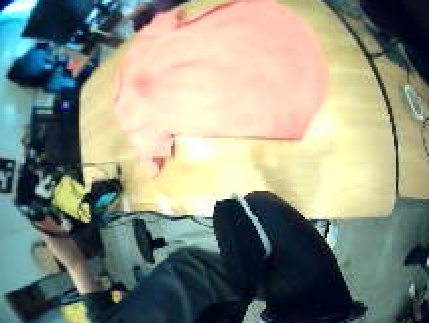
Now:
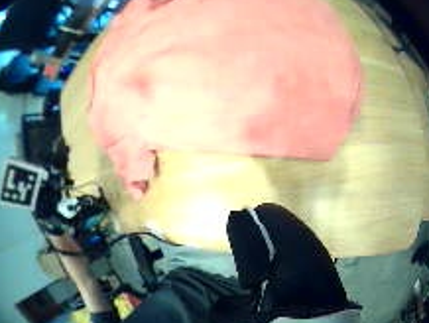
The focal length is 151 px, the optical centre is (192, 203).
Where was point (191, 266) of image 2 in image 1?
[192, 246]
